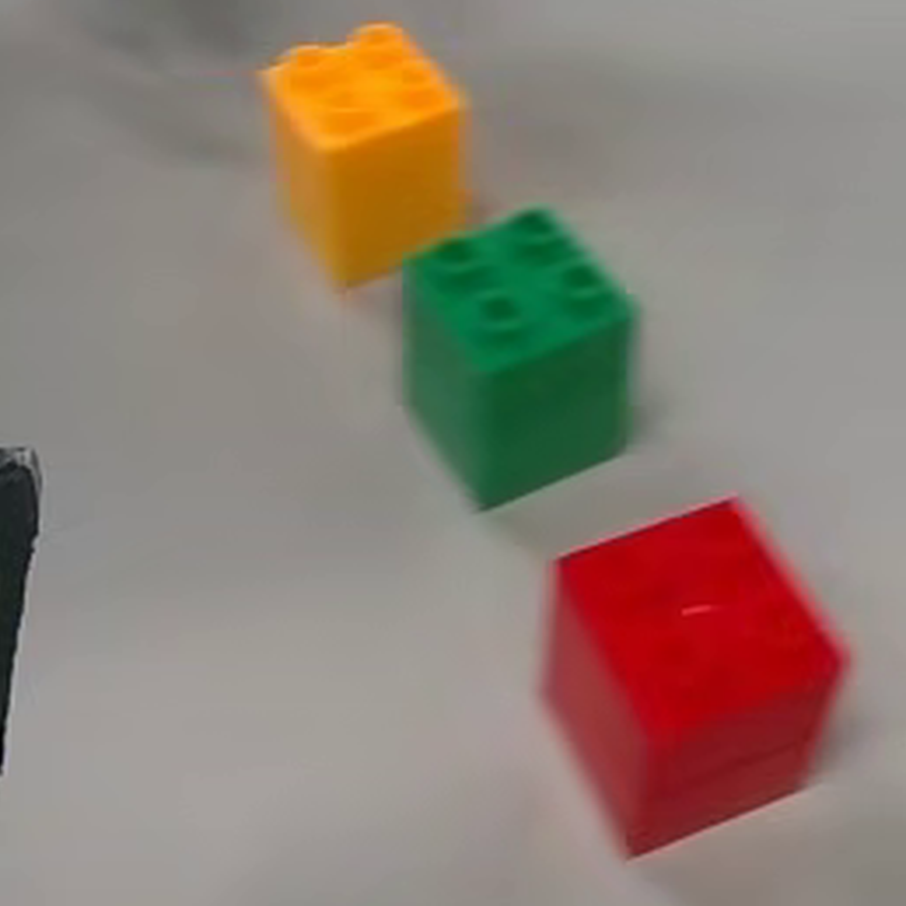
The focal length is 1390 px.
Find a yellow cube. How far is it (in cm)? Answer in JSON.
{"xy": [369, 120], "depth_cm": 26.7}
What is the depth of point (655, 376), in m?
0.265
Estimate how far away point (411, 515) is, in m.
0.245
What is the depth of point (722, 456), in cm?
25.0
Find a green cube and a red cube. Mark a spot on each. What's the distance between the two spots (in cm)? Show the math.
Green cube: at (522, 330), depth ≈ 22.6 cm
Red cube: at (694, 655), depth ≈ 18.4 cm
Gap in the image plane ≈ 4.8 cm
Depth gap = 22.6 - 18.4 = 4.2 cm
Distance = sqrt(gap in the image plane^2 + depth gap^2) = sqrt(4.8^2 + 4.2^2) = 6.4 cm
